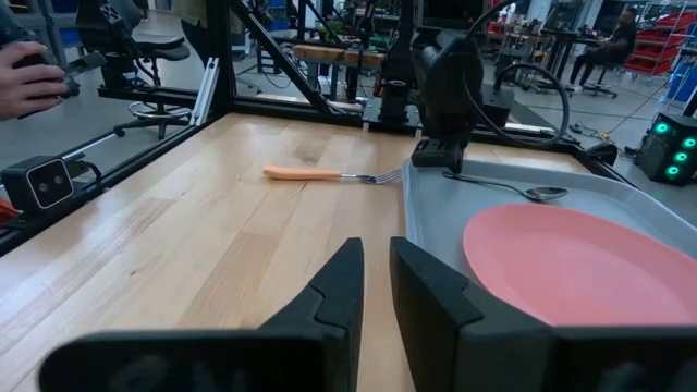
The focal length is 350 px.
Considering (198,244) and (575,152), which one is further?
(575,152)

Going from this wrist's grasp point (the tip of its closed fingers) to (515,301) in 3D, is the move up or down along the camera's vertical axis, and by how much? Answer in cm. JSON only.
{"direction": "down", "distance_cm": 7.0}

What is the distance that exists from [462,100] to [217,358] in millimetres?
387

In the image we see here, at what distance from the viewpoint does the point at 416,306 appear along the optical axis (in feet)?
0.27

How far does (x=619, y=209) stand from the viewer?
500 mm

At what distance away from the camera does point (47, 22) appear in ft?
8.94

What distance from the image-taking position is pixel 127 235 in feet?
1.10

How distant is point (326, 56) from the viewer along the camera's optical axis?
175.9cm

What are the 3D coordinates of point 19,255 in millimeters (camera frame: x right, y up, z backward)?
(-277, -50, -296)

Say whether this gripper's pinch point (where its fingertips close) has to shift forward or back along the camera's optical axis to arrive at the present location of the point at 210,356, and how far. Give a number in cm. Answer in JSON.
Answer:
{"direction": "back", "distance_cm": 7.5}

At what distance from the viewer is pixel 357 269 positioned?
0.08 m

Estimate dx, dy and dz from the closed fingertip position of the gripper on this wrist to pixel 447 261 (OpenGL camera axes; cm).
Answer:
(8.9, -4.7, -24.4)

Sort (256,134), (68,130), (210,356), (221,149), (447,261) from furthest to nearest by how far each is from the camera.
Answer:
(68,130) > (256,134) > (221,149) > (447,261) > (210,356)

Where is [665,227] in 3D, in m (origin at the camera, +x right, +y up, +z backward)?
(0.408, -0.039, -0.449)

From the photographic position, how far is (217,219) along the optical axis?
0.38 m

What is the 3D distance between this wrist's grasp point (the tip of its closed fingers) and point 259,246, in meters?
0.26

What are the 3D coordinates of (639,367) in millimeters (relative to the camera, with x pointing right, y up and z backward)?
(29, -17, -35)

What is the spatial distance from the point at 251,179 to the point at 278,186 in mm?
41

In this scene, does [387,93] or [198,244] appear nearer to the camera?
[198,244]

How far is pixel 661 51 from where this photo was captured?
396.5cm

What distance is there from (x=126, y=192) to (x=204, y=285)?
196 millimetres

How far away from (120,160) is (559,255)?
0.55 meters

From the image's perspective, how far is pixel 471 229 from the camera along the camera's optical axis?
0.37 metres

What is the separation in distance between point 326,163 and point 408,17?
29.5cm

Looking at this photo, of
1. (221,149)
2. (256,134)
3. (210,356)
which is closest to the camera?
(210,356)

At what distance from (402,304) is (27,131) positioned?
9.739ft

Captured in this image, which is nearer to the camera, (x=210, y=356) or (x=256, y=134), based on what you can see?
(x=210, y=356)
